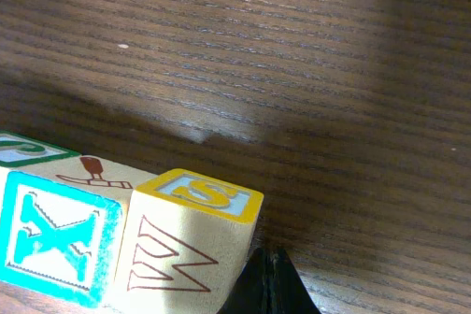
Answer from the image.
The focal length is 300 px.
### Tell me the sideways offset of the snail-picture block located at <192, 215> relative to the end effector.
Left: 1.6 cm.

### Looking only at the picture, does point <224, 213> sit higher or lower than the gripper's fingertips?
Higher.

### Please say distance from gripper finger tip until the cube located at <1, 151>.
About 8.2 cm.

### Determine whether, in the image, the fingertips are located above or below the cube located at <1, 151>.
Below.

